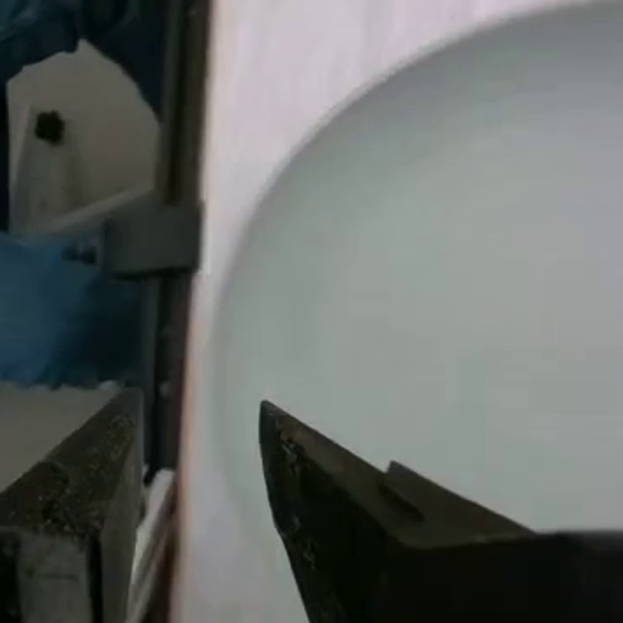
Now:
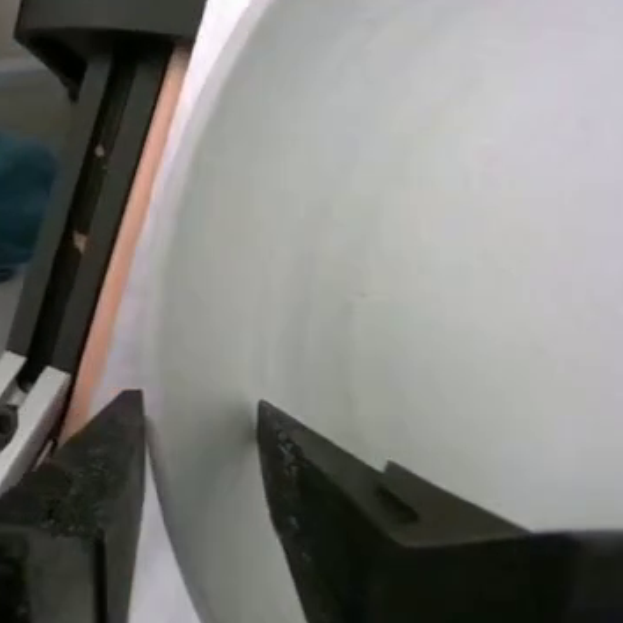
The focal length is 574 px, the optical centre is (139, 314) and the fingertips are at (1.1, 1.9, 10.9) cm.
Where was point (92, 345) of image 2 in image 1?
[183, 416]
